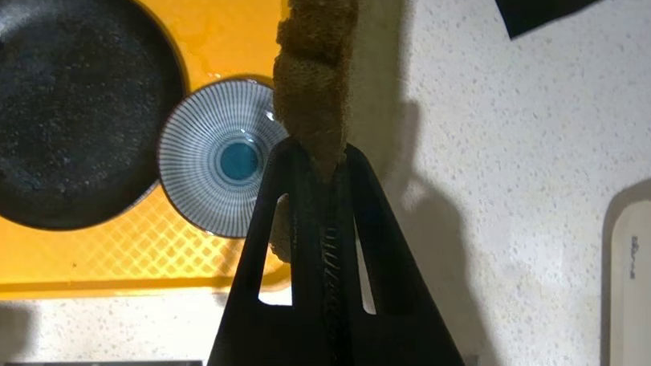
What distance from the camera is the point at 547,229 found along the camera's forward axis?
475 mm

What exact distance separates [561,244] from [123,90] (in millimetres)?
397

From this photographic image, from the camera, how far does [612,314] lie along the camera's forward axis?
0.47 meters

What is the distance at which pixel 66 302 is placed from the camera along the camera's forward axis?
421mm

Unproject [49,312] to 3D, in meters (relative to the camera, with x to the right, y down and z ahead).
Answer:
(-0.234, 0.110, 0.418)

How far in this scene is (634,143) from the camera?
1.588 ft

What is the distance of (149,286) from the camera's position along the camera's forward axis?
0.42 metres

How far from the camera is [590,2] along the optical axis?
47.4 centimetres

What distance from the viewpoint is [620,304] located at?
45.7cm

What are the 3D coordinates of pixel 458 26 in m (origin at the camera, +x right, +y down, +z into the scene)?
(0.113, -0.135, 0.460)

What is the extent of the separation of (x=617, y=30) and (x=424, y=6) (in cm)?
17.1

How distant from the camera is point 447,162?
46.1 cm

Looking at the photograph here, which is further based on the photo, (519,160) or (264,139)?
(519,160)

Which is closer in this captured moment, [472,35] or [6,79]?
[6,79]

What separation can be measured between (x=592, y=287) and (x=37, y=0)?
1.736 feet

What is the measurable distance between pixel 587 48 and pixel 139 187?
401mm

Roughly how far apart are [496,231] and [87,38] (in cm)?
38.1

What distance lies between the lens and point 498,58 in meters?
0.47

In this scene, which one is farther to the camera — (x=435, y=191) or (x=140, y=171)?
(x=435, y=191)

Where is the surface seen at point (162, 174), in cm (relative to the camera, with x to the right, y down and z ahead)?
(-11.8, -0.6, 36.9)

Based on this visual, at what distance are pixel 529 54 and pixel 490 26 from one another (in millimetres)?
41
